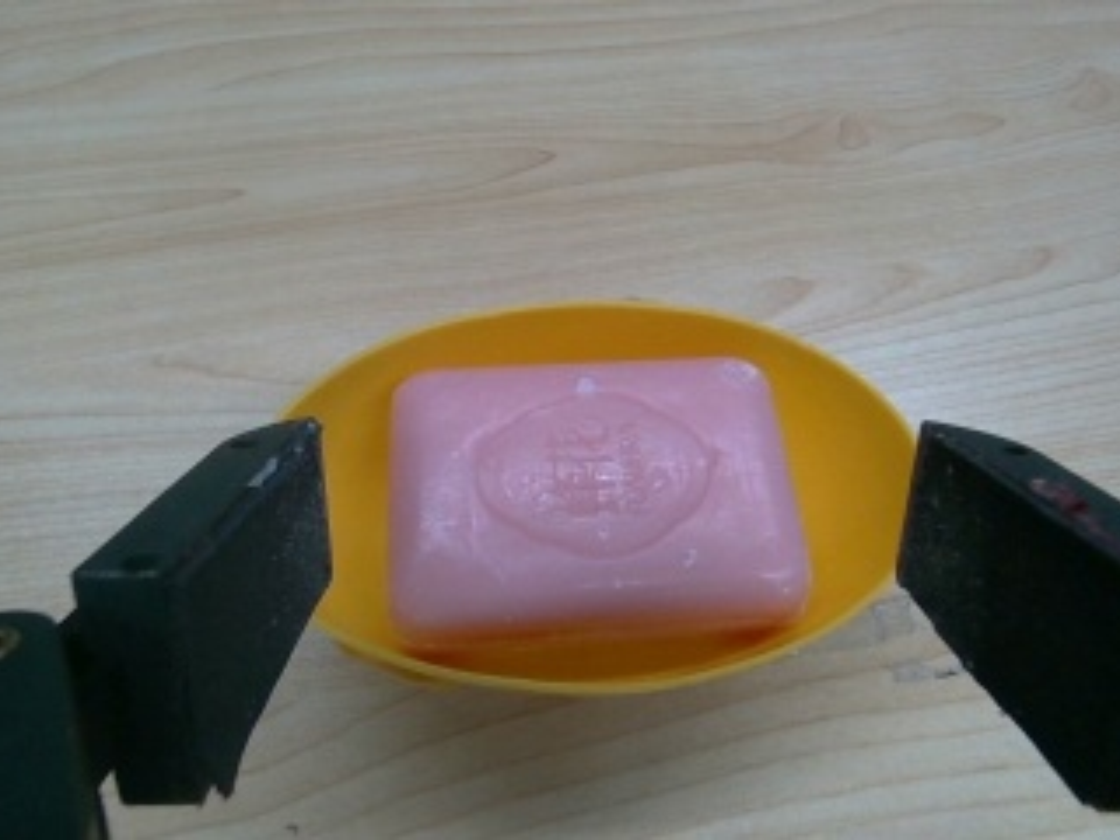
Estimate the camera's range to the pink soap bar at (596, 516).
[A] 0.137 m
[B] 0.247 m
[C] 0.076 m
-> A
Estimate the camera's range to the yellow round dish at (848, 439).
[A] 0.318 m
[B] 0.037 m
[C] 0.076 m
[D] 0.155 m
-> D
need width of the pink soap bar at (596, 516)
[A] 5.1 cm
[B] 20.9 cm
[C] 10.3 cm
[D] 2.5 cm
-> A
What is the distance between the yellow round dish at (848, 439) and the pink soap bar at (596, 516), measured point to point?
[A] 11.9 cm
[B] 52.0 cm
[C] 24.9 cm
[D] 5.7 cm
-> D
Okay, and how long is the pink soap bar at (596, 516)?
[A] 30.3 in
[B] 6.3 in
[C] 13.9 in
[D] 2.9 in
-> D
